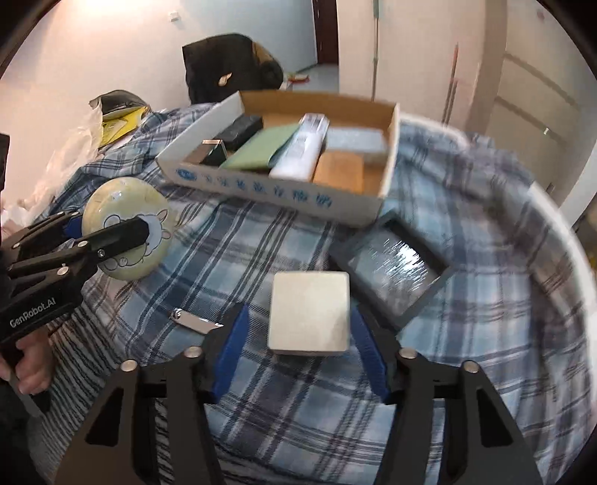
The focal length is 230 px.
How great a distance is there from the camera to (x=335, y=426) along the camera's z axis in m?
0.104

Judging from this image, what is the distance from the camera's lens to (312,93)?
0.260 meters

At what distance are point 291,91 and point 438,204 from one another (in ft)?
0.795

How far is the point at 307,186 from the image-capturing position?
164 millimetres

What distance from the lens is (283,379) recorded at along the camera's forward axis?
0.406 ft

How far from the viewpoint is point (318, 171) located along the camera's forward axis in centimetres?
19.8

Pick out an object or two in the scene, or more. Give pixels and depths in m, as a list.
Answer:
- white charger block (309, 312): 0.119 m
- dark frame tray (391, 272): 0.157 m

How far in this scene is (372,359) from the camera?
0.075m

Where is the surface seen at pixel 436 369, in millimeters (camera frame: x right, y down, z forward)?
(49, 42, 62)

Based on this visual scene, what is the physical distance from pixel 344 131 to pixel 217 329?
0.232m

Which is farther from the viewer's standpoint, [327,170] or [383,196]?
[327,170]

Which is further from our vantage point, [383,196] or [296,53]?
[296,53]

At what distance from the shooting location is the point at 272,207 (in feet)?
0.663

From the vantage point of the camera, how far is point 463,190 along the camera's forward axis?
190 mm

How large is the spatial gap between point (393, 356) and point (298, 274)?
7.2 centimetres

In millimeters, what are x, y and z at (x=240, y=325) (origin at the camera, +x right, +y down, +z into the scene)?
(-25, 34, 96)

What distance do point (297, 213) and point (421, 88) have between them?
153.9 cm

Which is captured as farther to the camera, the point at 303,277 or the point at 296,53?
the point at 296,53
